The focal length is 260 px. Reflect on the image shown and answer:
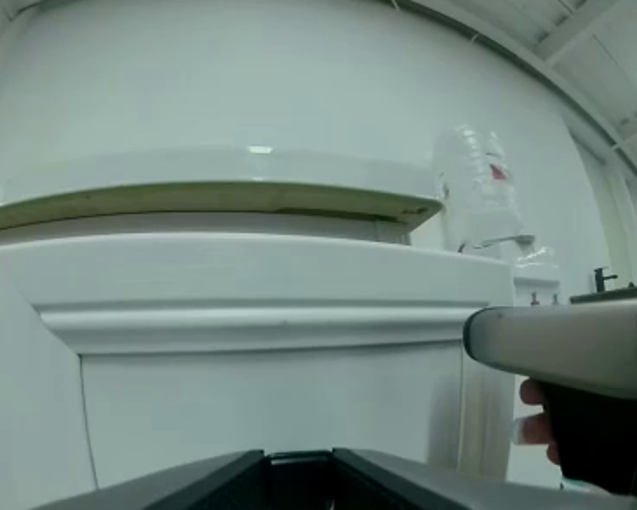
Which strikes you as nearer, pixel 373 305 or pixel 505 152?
pixel 373 305

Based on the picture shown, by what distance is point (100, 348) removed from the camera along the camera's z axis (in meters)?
0.095

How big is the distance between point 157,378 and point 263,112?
102.2 cm

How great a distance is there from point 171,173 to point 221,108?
82.6cm

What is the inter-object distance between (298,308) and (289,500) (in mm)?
87

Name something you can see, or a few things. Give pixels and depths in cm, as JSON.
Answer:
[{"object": "plastic bottle", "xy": [482, 195], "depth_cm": 80.1}]

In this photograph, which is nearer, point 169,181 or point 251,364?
point 251,364

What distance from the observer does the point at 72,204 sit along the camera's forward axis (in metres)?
0.219

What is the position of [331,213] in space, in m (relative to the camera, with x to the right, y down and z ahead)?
(0.015, -0.050, 0.317)

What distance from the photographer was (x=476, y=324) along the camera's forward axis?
0.104m

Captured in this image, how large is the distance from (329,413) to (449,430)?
8.3cm

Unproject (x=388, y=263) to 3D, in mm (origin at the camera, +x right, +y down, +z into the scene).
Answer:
(35, 4, 130)

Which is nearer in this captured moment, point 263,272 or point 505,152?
point 263,272

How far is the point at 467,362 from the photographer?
0.463 feet

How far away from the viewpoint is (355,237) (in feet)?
1.060

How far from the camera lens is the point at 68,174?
20.8cm

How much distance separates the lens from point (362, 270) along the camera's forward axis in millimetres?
126

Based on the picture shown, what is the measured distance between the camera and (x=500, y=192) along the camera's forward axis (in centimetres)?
78.0
